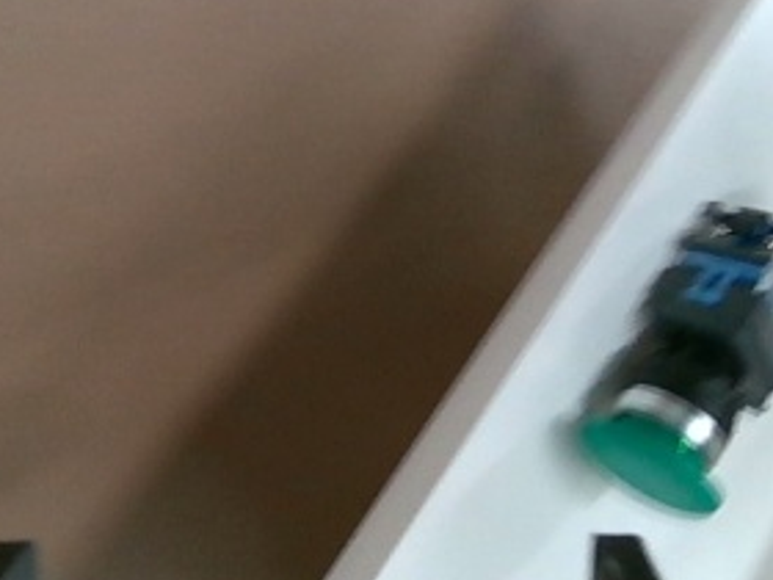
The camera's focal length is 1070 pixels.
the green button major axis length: 3.8cm
